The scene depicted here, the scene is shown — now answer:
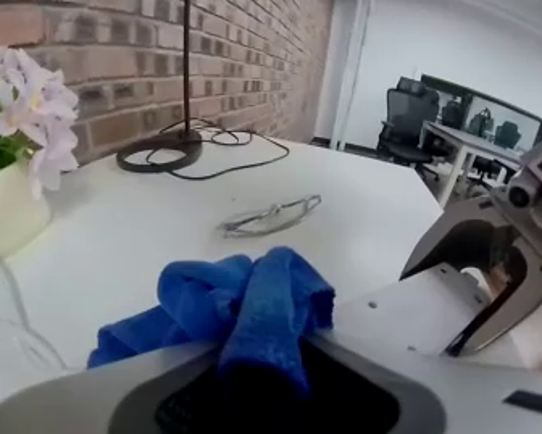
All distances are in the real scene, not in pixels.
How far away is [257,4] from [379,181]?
0.866 meters

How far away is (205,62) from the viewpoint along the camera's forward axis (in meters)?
0.602

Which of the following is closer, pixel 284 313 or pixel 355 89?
pixel 284 313

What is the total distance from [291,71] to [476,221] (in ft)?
5.385

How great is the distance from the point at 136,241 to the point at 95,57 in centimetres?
34.0

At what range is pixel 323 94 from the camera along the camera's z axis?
3.183 metres

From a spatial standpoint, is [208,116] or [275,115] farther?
[275,115]

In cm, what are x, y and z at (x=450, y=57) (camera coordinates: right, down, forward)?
(243.4, -214.1, 245.2)

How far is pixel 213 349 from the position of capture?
3.47 inches

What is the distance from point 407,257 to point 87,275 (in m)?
0.313

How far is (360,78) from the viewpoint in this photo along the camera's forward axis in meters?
2.942

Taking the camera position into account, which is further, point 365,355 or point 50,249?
point 50,249

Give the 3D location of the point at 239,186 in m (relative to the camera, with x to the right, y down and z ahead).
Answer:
(-0.046, -0.045, 0.349)

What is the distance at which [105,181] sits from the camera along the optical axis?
31.1cm

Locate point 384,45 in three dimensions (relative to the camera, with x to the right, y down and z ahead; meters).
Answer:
(1.516, -2.270, 2.643)

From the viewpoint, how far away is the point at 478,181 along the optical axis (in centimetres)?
269.1

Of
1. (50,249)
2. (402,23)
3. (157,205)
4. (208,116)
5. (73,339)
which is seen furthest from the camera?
(402,23)

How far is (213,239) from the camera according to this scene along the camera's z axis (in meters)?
0.238

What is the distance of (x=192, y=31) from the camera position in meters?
0.504

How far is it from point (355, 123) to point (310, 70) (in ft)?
4.763

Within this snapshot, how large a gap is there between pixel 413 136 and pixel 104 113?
9.531 ft

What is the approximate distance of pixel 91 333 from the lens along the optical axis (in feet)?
0.440

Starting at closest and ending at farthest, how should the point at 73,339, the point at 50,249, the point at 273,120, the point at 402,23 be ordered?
the point at 73,339 → the point at 50,249 → the point at 273,120 → the point at 402,23
